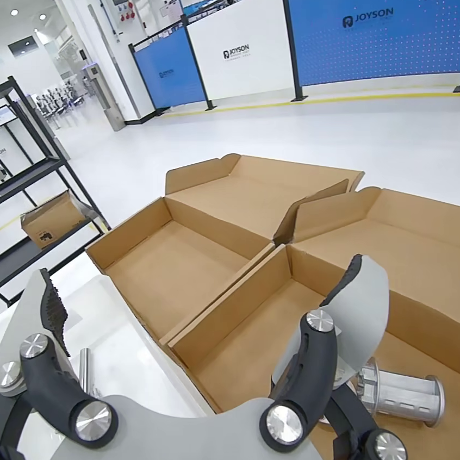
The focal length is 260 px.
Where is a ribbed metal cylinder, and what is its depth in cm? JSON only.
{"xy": [402, 395], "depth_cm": 22.6}
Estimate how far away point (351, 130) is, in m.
1.832
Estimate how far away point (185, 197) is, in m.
0.580
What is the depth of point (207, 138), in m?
2.837
